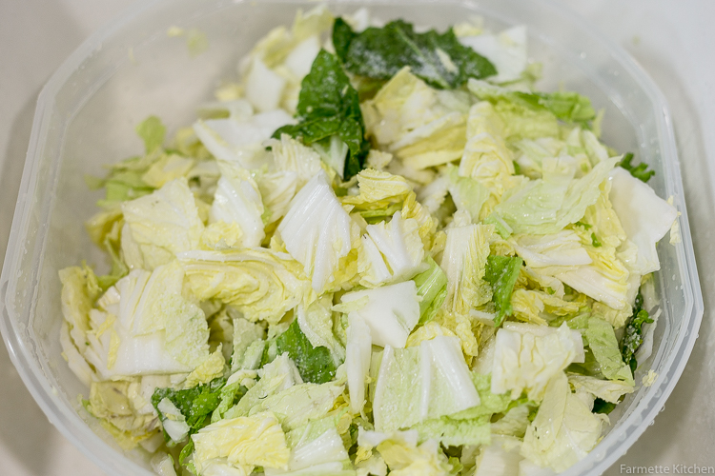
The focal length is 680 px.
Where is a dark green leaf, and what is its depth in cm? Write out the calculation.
Location: (409, 52)
Opposite edges: (333, 41), (495, 69)
Apparent size = √((495 - 333)² + (69 - 41)²) = 164 px
Real size ≈ 7.9 cm
Distance from the camera = focal length · real size / apparent size = 680 · 7.9 / 164 = 32.8 cm
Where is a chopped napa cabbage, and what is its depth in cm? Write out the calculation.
Location: (248, 281)
Opposite edges: (181, 265), (314, 294)
Apparent size = √((314 - 181)² + (294 - 265)²) = 136 px
Real size ≈ 5.4 cm
Distance from the camera = focal length · real size / apparent size = 680 · 5.4 / 136 = 27.0 cm
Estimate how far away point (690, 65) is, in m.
0.303
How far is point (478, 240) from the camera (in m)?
0.262
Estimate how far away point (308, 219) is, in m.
0.262
